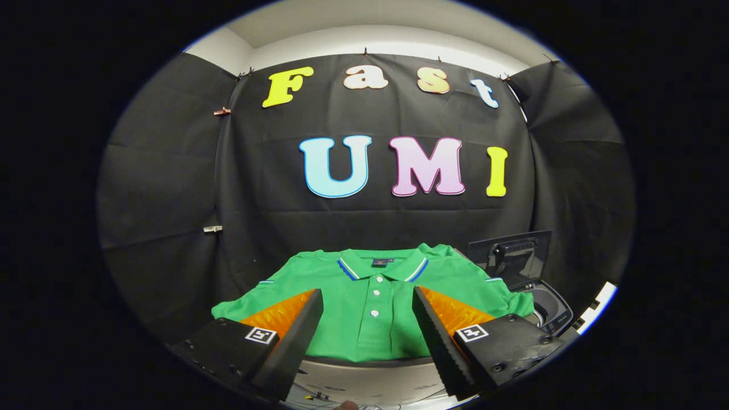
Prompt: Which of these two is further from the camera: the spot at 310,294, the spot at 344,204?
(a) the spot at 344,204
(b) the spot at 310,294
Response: (a)

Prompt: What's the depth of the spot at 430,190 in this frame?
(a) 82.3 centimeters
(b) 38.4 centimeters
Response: (a)

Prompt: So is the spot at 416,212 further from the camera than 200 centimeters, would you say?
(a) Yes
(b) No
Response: (b)

